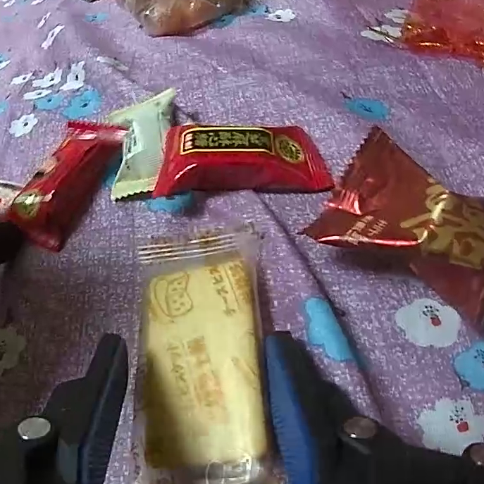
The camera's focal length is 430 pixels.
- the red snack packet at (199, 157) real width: 2.4 cm
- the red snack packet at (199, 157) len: 6.3 cm
